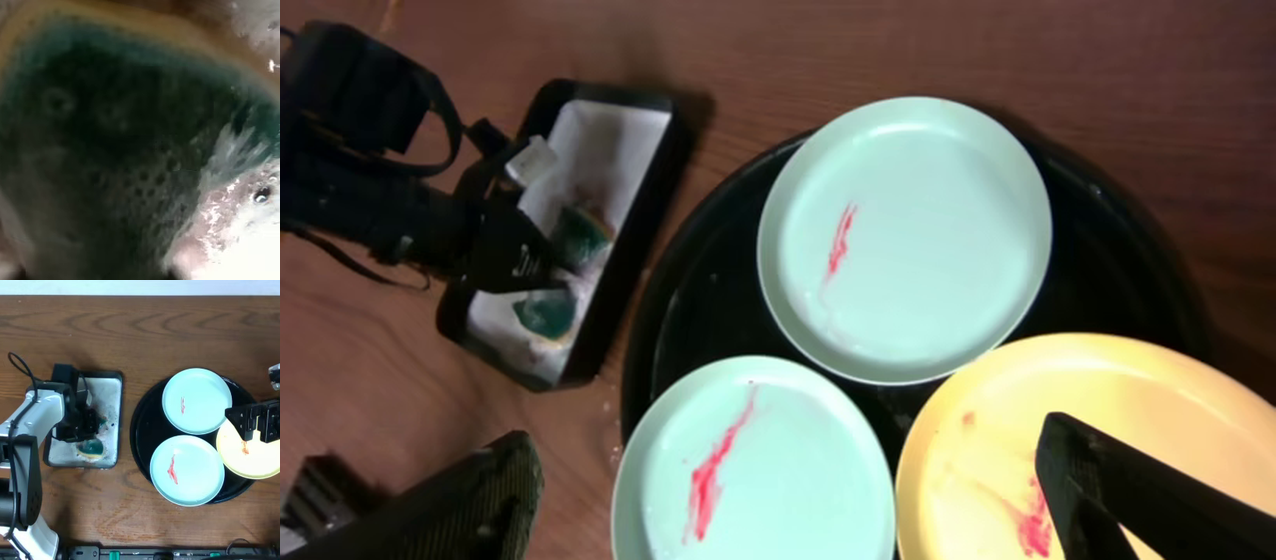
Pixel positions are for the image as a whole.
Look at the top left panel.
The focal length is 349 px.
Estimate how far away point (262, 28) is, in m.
0.067
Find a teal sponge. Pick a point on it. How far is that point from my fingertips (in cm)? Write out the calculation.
Where the fingertips would meet: pixel (93, 245), depth ~ 9.5 cm
Teal sponge: pixel (126, 143), depth ~ 6.3 cm
Forward = object depth - fingertip depth = 6.3 - 9.5 = -3.2 cm
Right of the fingertips ~ 0.6 cm
Down from the fingertips ~ -3.0 cm
Straight-line distance = sqrt(forward**2 + right**2 + down**2) = sqrt((-3.2)**2 + 0.6**2 + (-3.0)**2) = 4.4 cm
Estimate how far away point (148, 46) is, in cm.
6.1
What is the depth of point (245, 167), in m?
0.078
